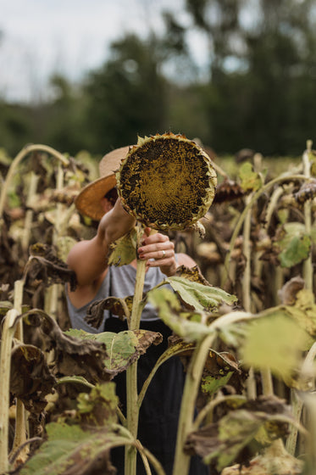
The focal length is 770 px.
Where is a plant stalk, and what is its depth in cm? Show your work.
Location: (133, 371)
Opposite edges: (130, 474), (138, 259)
Apparent size = sqrt((138 - 130)^2 + (474 - 259)^2) = 215 px
Real size: about 63.1 cm
Depth = focal length * real size / apparent size = 770 * 63.1 / 215 = 226.0 cm
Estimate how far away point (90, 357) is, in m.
2.10
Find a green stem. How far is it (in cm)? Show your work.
Location: (19, 404)
Opposite edges: (19, 280), (19, 460)
Apparent size = 460 - 280 = 180 px
Real size: about 53.3 cm
Depth = focal length * real size / apparent size = 770 * 53.3 / 180 = 228.0 cm
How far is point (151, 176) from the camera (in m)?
2.27
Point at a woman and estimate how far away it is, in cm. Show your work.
Location: (123, 287)
Opposite edges: (100, 162), (169, 472)
Apparent size = sqrt((169 - 100)^2 + (472 - 162)^2) = 318 px
Real size: about 126.9 cm
Depth = focal length * real size / apparent size = 770 * 126.9 / 318 = 307.3 cm
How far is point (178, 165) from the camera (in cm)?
225.6
